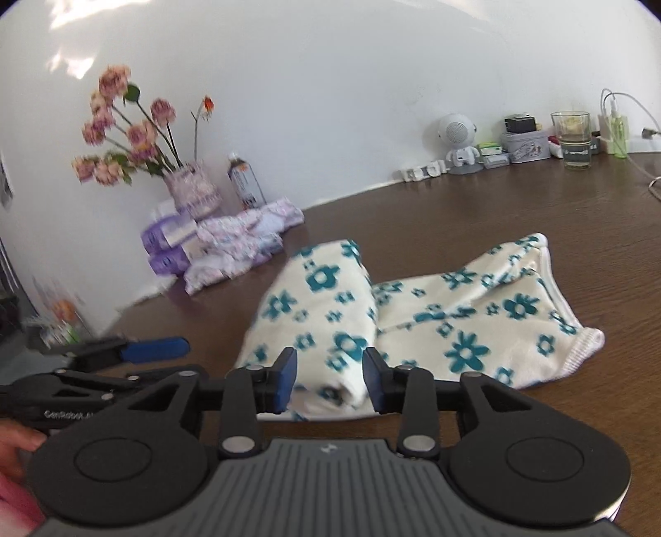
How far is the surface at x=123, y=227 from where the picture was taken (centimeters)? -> 101.5cm
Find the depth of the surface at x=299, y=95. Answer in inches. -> 25.8in
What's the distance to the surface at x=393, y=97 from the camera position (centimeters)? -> 61.3cm
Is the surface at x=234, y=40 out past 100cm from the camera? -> no
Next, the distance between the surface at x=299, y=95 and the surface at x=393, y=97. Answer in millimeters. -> 228mm
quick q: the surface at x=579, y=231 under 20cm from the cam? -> no
